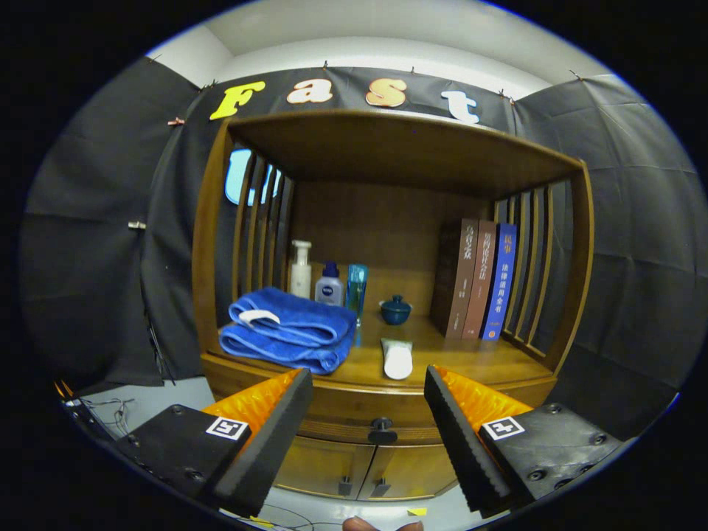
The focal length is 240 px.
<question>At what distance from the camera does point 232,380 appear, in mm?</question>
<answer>266 millimetres</answer>
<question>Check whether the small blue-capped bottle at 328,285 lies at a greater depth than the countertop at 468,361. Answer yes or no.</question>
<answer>yes</answer>
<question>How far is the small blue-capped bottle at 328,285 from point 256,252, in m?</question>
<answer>0.169 metres</answer>
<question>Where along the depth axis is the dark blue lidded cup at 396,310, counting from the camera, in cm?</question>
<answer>47.9 centimetres</answer>
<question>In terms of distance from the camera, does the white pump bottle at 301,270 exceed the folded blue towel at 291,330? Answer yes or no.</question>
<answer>yes</answer>
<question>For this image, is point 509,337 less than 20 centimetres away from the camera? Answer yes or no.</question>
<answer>no</answer>
